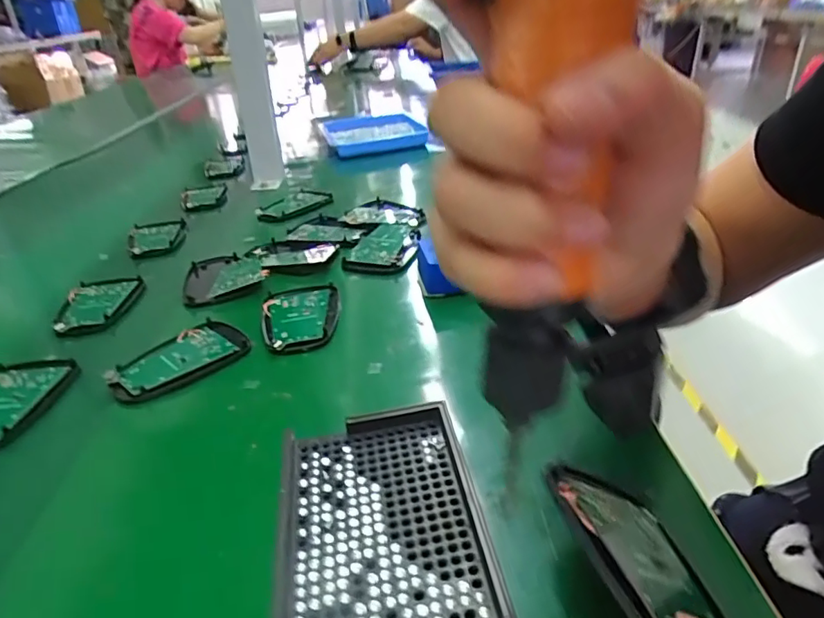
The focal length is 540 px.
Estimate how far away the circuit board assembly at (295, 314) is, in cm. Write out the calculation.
Edges: (261, 319), (338, 319)
True size ≈ 6.3 cm
Size in the image = 338 - 261 = 77 px
Distance = focal length × true size / size in the image = 540 × 6.3 / 77 = 44.2 cm
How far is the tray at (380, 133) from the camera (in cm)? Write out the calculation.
Edges: (325, 140), (426, 127)
True size ≈ 18.0 cm
Size in the image = √((426 - 325)² + (140 - 127)²) = 102 px
Distance = focal length × true size / size in the image = 540 × 18.0 / 102 = 95.3 cm
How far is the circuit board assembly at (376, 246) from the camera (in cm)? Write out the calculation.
Edges: (342, 257), (416, 257)
True size ≈ 7.4 cm
Size in the image = 416 - 342 = 74 px
Distance = focal length × true size / size in the image = 540 × 7.4 / 74 = 54.0 cm
